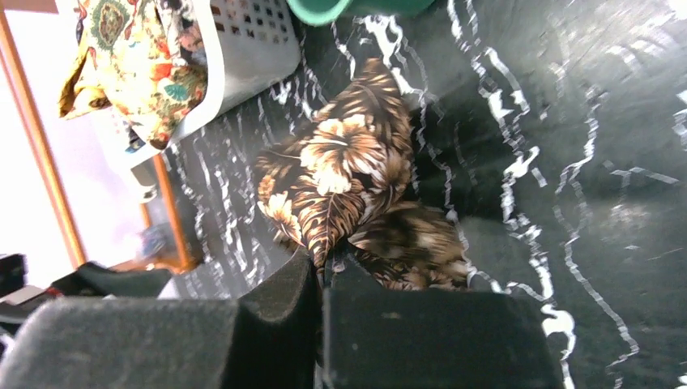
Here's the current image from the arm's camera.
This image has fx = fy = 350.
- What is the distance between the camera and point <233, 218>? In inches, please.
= 19.1
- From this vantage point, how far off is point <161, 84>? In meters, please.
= 0.233
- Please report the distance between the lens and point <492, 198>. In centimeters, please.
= 22.4
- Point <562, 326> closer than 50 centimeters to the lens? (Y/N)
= Y
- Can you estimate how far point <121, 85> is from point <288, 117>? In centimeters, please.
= 14.5
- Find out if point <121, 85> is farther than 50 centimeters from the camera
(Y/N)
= N
